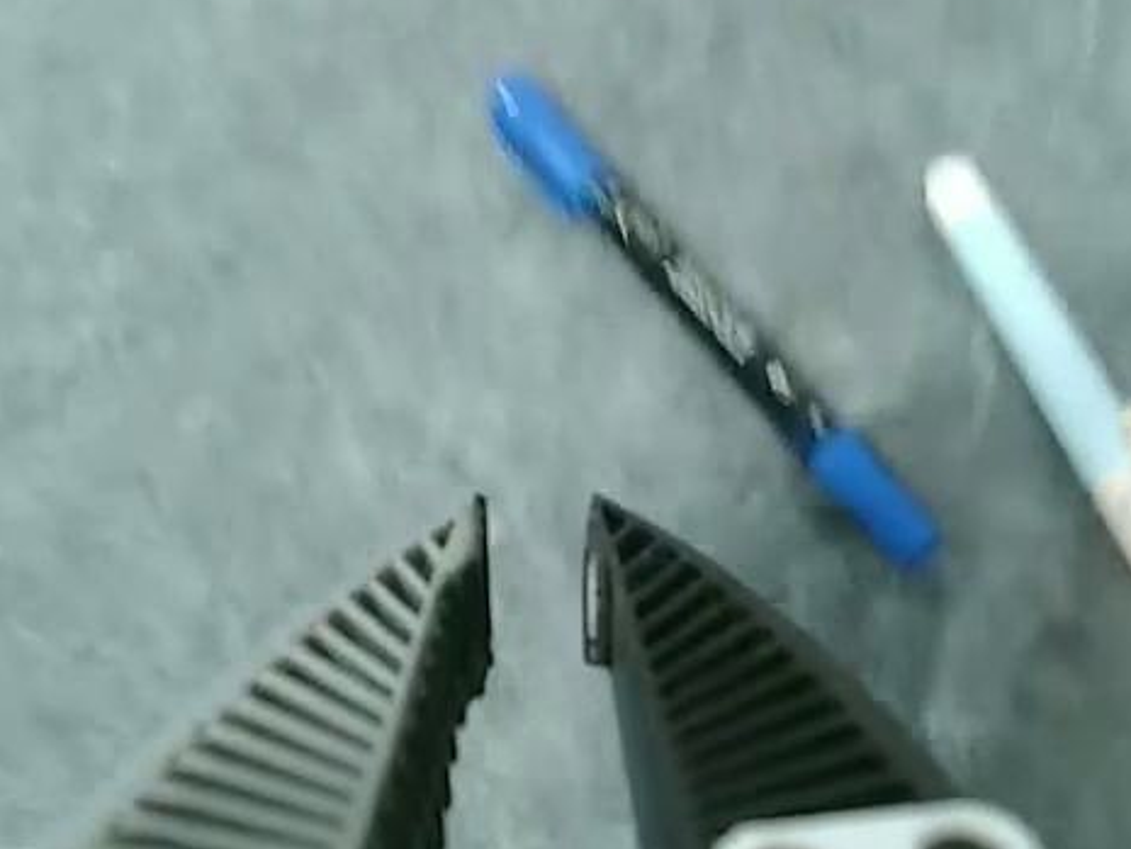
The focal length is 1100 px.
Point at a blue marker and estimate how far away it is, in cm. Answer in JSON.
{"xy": [704, 317], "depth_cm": 21.1}
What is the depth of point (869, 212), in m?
0.219
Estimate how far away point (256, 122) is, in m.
0.258
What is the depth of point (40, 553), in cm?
22.6
